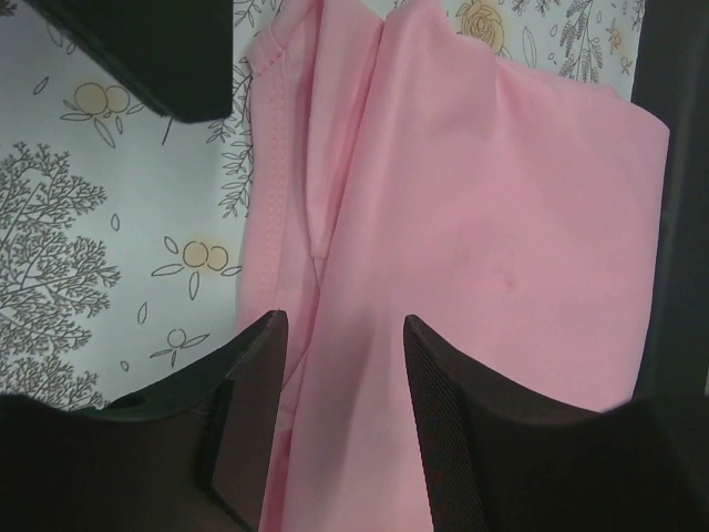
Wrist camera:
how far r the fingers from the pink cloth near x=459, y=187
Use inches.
Distance from the claw tips to the pink cloth is estimated at 3.2 inches.
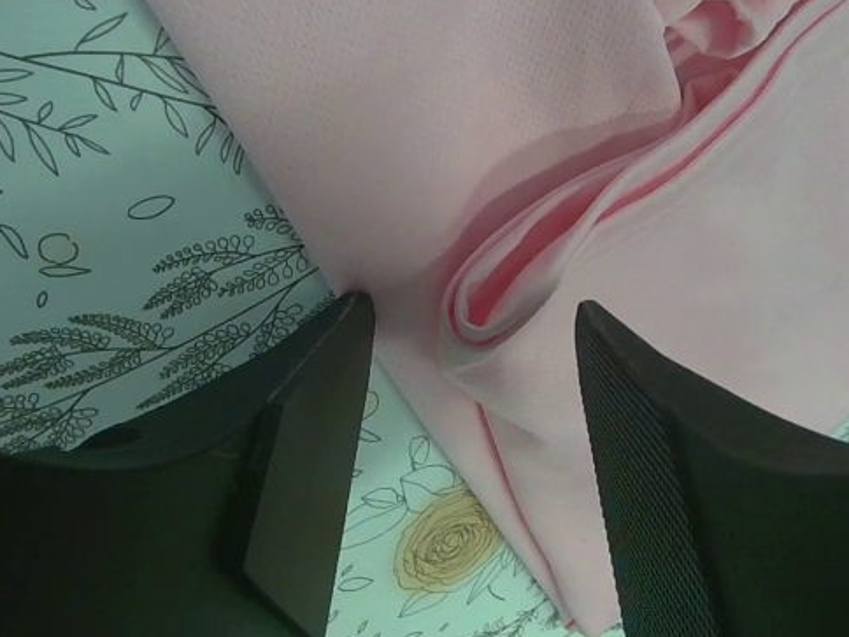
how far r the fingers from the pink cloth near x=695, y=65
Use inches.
Distance from the claw tips to the pink cloth is estimated at 3.2 inches.
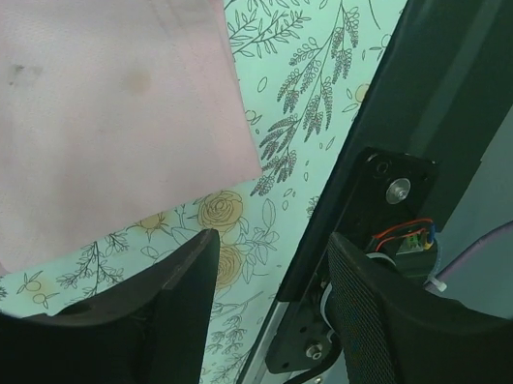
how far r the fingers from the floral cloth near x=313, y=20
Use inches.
Distance from the claw tips to the floral cloth near x=313, y=20 is estimated at 4.2 inches.
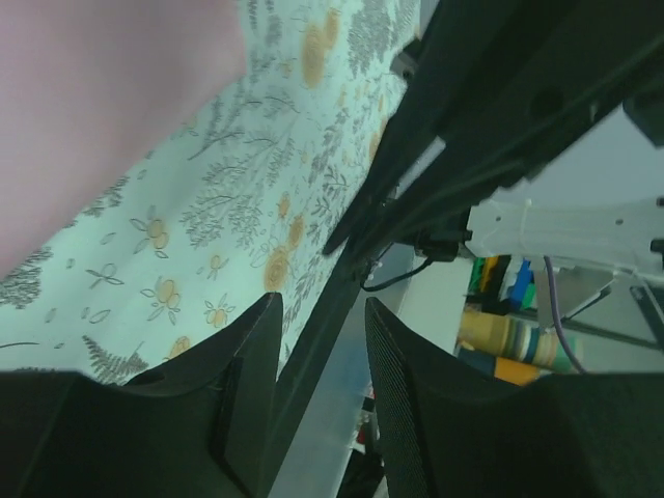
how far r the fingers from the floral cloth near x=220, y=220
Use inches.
Distance from the claw tips to the floral cloth near x=220, y=220 is estimated at 4.9 inches.
